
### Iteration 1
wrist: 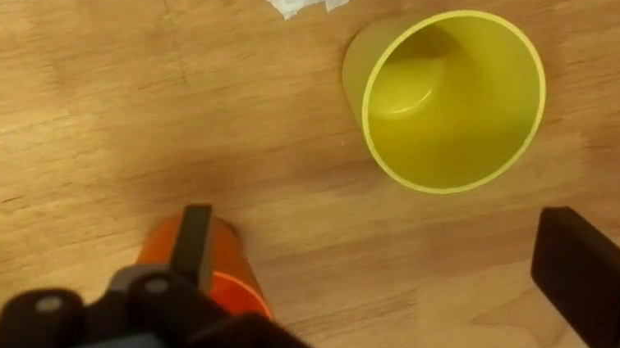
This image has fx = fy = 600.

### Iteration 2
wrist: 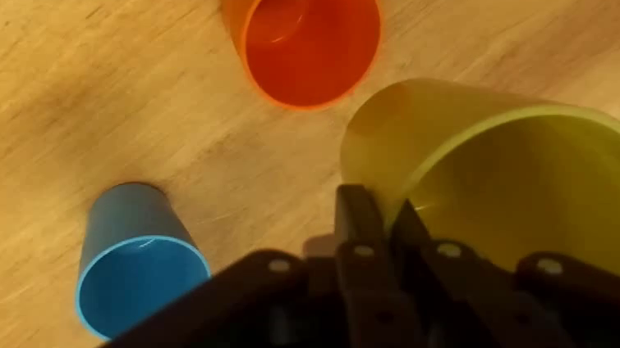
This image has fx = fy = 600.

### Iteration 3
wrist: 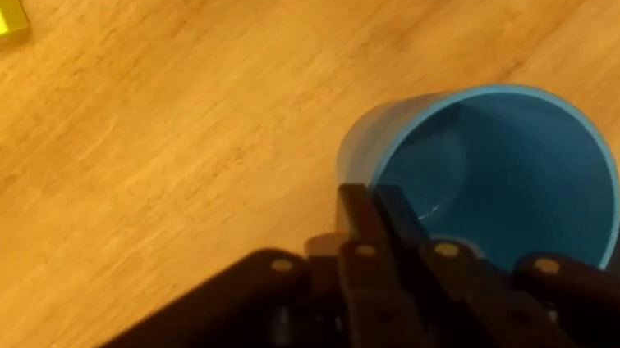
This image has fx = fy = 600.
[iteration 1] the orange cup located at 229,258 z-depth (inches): 11.6
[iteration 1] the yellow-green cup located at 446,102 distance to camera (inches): 12.6
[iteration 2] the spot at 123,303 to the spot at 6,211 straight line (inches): 3.8
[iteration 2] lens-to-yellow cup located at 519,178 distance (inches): 8.2
